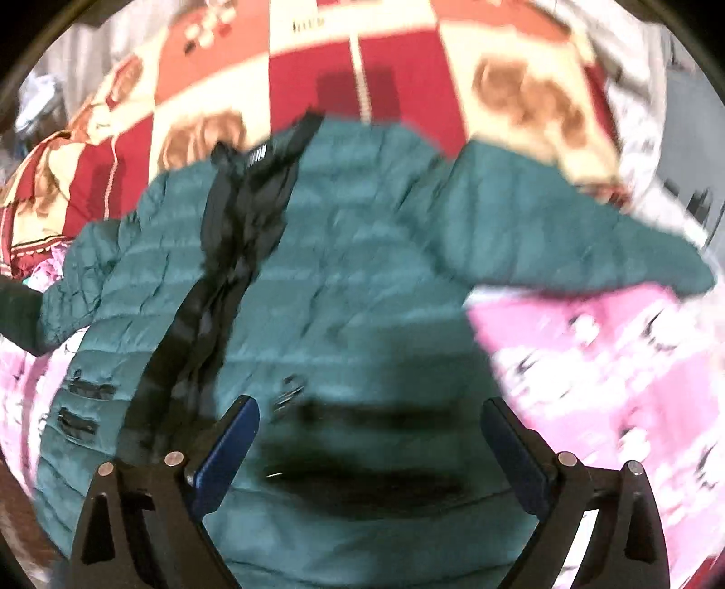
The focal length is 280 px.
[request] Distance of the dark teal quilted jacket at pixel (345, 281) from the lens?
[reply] 24.3 centimetres
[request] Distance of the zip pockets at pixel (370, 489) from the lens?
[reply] 12.2 centimetres
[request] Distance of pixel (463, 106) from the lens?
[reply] 26.8 centimetres
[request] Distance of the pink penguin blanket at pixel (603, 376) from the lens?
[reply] 18.9 centimetres
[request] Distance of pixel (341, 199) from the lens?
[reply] 27.7 centimetres
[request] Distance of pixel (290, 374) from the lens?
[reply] 16.3 centimetres
